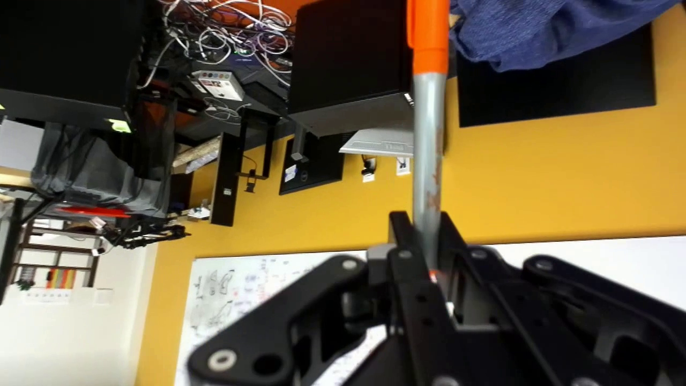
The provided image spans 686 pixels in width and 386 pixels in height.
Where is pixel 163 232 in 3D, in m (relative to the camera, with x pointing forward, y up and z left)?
(2.185, -0.218, 1.011)

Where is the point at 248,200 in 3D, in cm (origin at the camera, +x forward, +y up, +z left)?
(247.6, -4.5, 61.1)

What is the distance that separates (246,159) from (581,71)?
1.980 m

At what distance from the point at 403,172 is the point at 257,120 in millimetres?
1143

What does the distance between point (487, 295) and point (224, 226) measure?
258.6 cm

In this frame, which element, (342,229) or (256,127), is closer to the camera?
(342,229)

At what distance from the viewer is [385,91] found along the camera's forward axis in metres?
1.211

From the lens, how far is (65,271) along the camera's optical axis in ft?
6.634

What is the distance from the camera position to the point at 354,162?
1975 mm

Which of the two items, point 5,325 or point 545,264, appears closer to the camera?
point 545,264

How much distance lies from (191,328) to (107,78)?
1795mm

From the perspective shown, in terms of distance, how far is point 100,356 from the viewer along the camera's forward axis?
2872mm

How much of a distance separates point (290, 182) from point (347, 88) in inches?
38.88

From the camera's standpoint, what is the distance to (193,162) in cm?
303.2

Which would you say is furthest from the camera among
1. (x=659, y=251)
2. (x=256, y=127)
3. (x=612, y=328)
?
(x=256, y=127)

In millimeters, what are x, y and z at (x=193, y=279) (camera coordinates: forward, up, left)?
(2668, -579, 1035)

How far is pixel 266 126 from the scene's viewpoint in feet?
8.228

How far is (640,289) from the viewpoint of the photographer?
1.060m

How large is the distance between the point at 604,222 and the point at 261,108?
1842 millimetres

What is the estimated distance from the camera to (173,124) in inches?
79.98

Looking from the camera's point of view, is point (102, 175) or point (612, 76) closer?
point (612, 76)

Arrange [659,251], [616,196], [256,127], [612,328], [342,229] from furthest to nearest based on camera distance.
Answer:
1. [256,127]
2. [342,229]
3. [616,196]
4. [659,251]
5. [612,328]

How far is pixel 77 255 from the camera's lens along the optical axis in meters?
2.068
